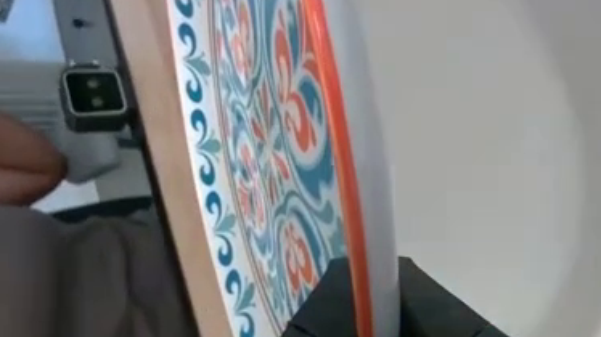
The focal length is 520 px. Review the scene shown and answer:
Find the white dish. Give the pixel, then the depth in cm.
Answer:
[505,117], 15.9 cm

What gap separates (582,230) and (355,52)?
10.4cm

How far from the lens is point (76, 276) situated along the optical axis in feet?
2.383

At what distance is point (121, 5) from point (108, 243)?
41.7 cm

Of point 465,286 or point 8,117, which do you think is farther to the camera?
point 8,117

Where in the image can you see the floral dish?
(251, 133)

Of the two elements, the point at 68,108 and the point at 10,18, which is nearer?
the point at 68,108

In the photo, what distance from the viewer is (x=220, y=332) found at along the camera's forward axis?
0.357m

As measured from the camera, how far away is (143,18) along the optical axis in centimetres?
42.6

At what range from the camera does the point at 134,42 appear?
1.464ft

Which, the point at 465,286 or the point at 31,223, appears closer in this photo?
the point at 465,286

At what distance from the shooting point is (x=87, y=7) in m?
3.465

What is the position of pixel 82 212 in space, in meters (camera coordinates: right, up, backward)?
(-0.352, -0.073, -0.878)

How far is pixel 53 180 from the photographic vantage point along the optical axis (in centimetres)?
88.9

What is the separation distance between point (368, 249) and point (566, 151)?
98 millimetres

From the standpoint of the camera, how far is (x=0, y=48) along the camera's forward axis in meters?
3.404

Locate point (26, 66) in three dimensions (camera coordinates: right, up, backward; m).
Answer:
(-1.728, 0.642, -3.483)

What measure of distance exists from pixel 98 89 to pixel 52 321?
1.241 ft

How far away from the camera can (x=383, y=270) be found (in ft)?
0.237
